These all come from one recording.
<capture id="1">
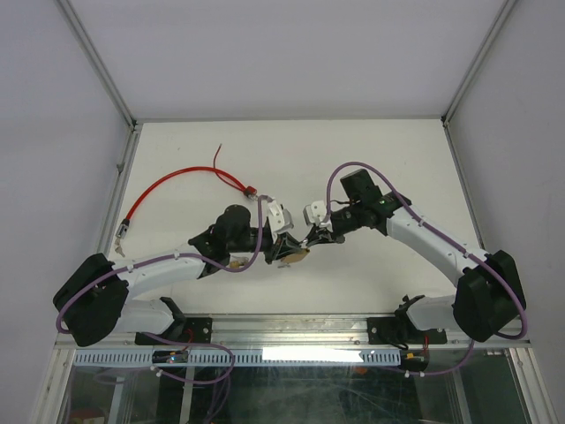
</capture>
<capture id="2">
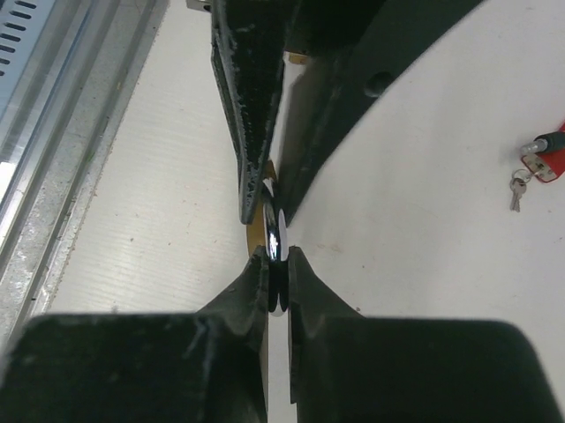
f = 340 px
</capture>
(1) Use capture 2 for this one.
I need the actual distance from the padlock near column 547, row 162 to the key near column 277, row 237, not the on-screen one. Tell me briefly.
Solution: Best guess: 30.4 centimetres.
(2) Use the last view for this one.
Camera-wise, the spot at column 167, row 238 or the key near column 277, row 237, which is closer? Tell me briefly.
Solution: Looks like the key near column 277, row 237.
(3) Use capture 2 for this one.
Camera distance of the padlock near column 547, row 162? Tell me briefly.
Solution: Maybe 30.9 centimetres.
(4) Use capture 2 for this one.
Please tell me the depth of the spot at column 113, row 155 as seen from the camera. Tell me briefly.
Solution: Close to 28.0 centimetres.
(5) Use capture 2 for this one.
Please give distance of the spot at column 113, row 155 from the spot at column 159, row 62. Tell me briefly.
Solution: 9.2 centimetres
